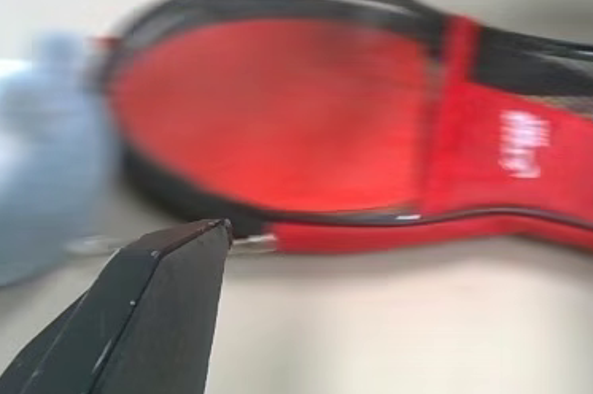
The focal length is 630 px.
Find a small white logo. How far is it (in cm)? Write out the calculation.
Pixel: (523, 129)
Endpoints: (501, 144), (549, 144)
Size in pixels = 549 - 501 = 48 px
Actual size ~ 2.2 cm
Depth = focal length * actual size / size in pixels = 630 * 2.2 / 48 = 28.9 cm
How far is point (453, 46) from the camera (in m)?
0.315
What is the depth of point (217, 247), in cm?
9.9
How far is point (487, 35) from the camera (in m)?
0.327
